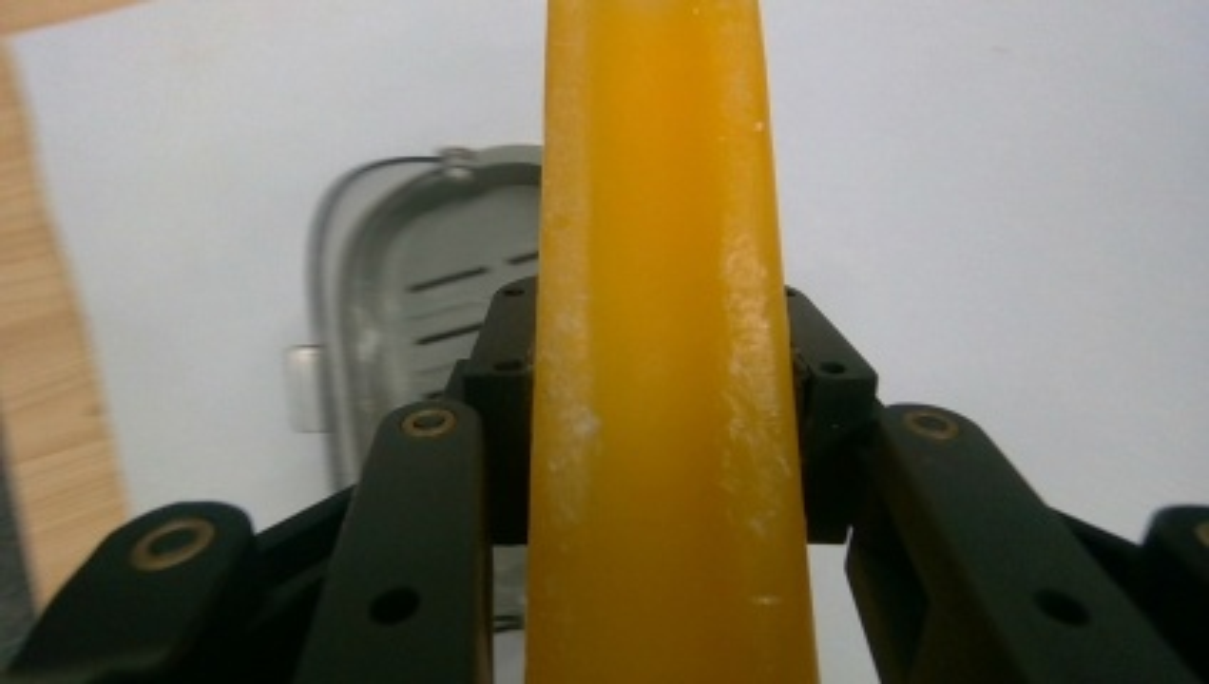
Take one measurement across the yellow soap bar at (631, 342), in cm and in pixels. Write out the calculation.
True size ≈ 3.2 cm
Endpoints: (537, 342), (788, 342)
Apparent size = 788 − 537 = 251 px
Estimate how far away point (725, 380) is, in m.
0.075
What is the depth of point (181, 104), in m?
0.214
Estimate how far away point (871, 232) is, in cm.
23.0
